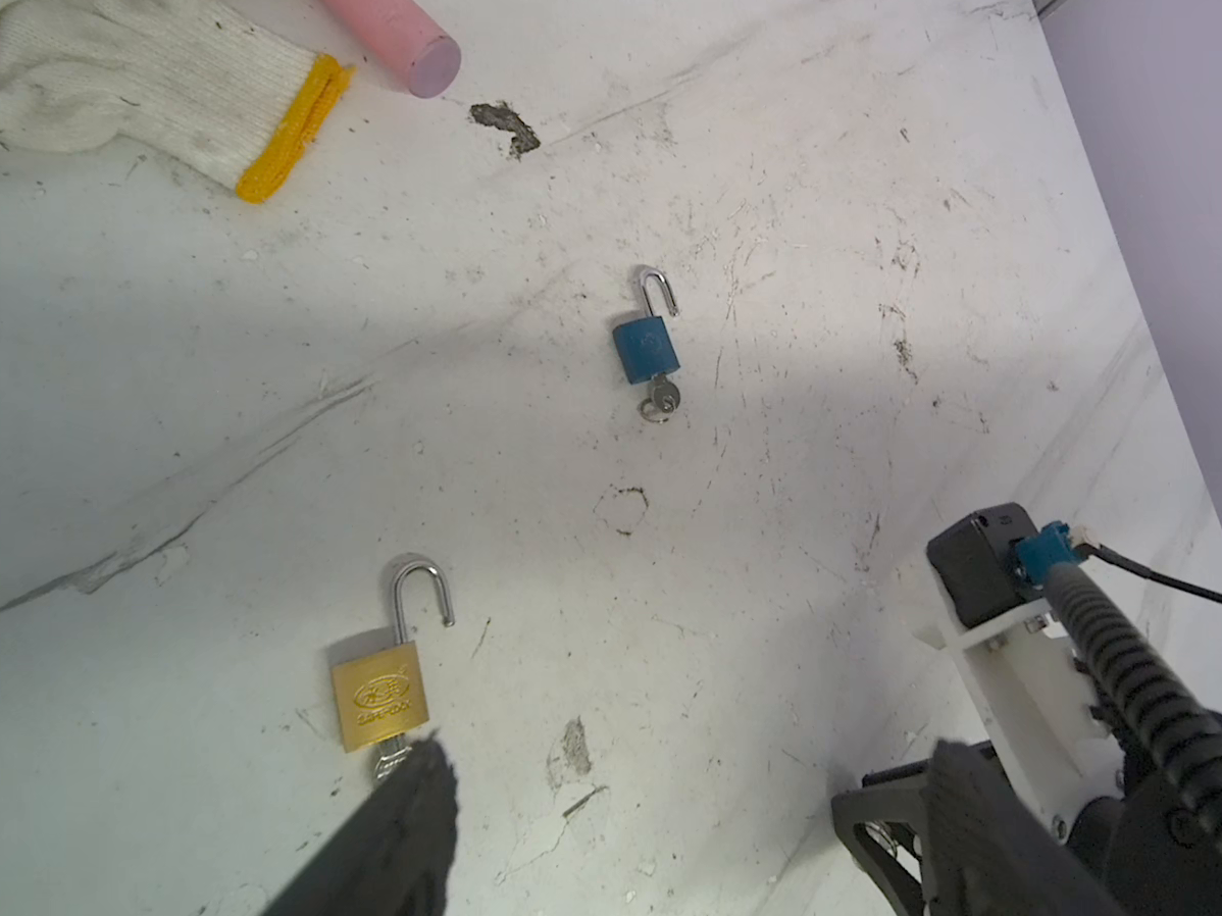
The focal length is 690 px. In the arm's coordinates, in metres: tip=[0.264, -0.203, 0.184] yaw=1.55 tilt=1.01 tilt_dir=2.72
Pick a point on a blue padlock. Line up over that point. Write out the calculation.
Blue padlock: at (646, 347)
Spot straight below the gripper: (421, 756)
Error right in the image ≈ 0.069 m
Error up in the image ≈ 0.151 m
Image right, in the arm's axes = (cos(yaw), sin(yaw)) = (cos(1.55), sin(1.55)) = (0.021, 1.000)
Image up, in the arm's axes = (-sin(yaw), cos(yaw)) = (-1.000, 0.021)
Move = error right × image right + error up × image up = 0.069 × (0.021, 1.000) + 0.151 × (-1.000, 0.021) = (-0.150, 0.072) m
New position = tip + move = (0.264, -0.203) + (-0.150, 0.072) = (0.114, -0.131) m
Distance to move = √((-0.150)² + 0.072²) = 0.166 m
Lined up before moving (within 0.02 m)? 0.166 ≥ 0.02, so no
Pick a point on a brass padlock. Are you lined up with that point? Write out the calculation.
Brass padlock: at (380, 691)
Spot straight below the gripper: (421, 756)
Error right in the image ≈ -0.016 m
Error up in the image ≈ 0.019 m
Image right, in the arm's axes = (cos(yaw), sin(yaw)) = (cos(1.55), sin(1.55)) = (0.021, 1.000)
Image up, in the arm's axes = (-sin(yaw), cos(yaw)) = (-1.000, 0.021)
Move = error right × image right + error up × image up = -0.016 × (0.021, 1.000) + 0.019 × (-1.000, 0.021) = (-0.019, -0.016) m
New position = tip + move = (0.264, -0.203) + (-0.019, -0.016) = (0.245, -0.219) m
Distance to move = √((-0.019)² + (-0.016)²) = 0.025 m
Lined up (within 0.02 m)? 0.025 ≥ 0.02, so no
